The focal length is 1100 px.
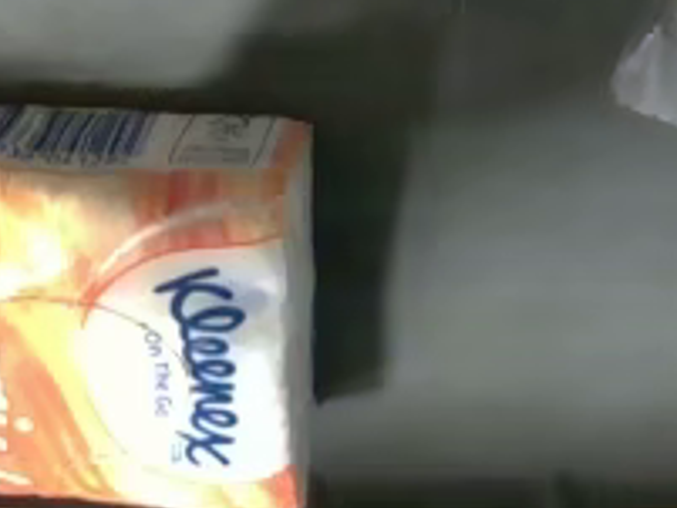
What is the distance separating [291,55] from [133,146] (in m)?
0.023

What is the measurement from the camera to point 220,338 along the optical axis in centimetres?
13.3

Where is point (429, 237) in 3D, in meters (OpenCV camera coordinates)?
(0.012, -0.002, 0.152)

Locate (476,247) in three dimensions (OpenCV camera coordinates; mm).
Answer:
(18, -1, 152)

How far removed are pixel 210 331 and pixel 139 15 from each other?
41 millimetres

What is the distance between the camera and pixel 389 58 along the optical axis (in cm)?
13.8

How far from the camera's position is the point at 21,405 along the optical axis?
0.141 m

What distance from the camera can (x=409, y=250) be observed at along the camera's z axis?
15.4cm

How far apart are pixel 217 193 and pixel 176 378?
0.085ft

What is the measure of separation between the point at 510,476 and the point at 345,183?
0.053m

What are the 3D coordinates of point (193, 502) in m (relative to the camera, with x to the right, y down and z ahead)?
(-0.020, 0.034, 0.149)

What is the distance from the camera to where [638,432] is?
16.5 cm

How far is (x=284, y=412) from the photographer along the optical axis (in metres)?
0.140

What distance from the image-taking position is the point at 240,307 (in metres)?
0.131

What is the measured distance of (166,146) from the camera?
0.133 meters

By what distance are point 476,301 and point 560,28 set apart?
0.042m

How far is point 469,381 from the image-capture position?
16.5 cm
